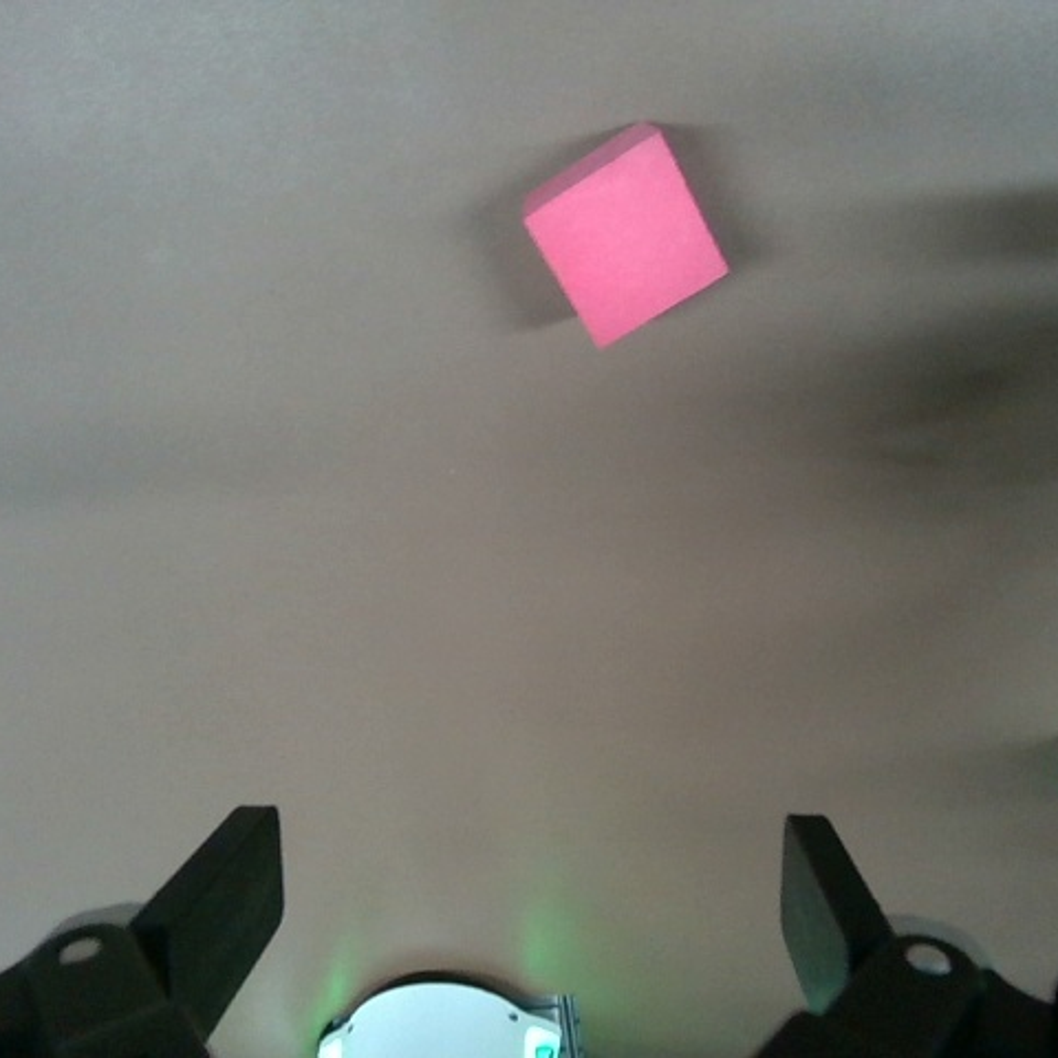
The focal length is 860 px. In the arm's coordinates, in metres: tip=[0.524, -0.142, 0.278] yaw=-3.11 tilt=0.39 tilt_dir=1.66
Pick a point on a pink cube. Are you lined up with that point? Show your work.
Pink cube: at (616, 225)
Spot straight below the gripper: (546, 397)
Error right in the picture ≈ 0.031 m
Error up in the picture ≈ 0.087 m
Picture right, in the arm's axes = (cos(yaw), sin(yaw)) = (cos(-3.11), sin(-3.11)) = (-1.000, -0.032)
Picture up, in the arm's axes = (-sin(yaw), cos(yaw)) = (0.032, -1.000)
Move = error right * picture right + error up * picture up = 0.031 * (-1.000, -0.032) + 0.087 * (0.032, -1.000) = (-0.028, -0.088) m
Target = tip + move = (0.524, -0.142) + (-0.028, -0.088) = (0.496, -0.230) m
Distance to move = sqrt((-0.028)^2 + (-0.088)^2) = 0.092 m
Lined up (within 0.02 m)? 0.092 >= 0.02, so no
